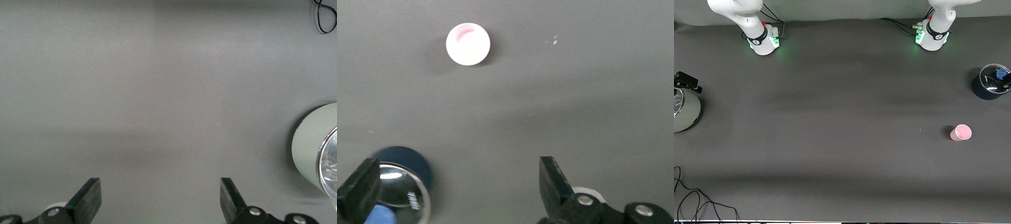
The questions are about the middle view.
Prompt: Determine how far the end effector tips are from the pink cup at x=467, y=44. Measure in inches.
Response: 15.0

